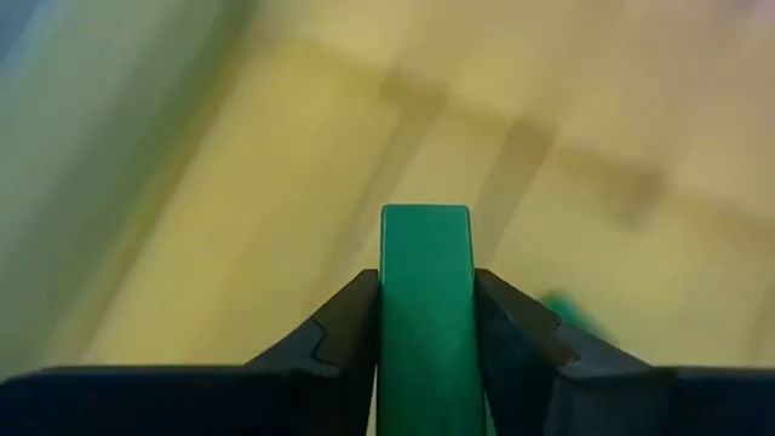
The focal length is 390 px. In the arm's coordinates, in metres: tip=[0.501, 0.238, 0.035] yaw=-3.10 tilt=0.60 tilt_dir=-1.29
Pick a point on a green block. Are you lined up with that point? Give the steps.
Green block: pixel (424, 308)
Where the gripper would land if lowered straight down: (426, 290)
Gap right in the picture ≈ 0.001 m
Gap up in the picture ≈ -0.006 m
Picture right, in the arm's axes = (cos(yaw), sin(yaw)) = (cos(-3.10), sin(-3.10)) = (-0.999, -0.042)
Picture up, in the arm's axes = (-sin(yaw), cos(yaw)) = (0.042, -0.999)
Move = gap right * picture right + gap up * picture up = 0.001 * (-0.999, -0.042) + (-0.006) * (0.042, -0.999) = (-0.001, 0.006) m
New position = tip + move = (0.501, 0.238) + (-0.001, 0.006) = (0.500, 0.244) m
Length of the move = sqrt((-0.001)^2 + 0.006^2) = 0.006 m
Lined up (within 0.02 m)? 0.006 < 0.02, so yes
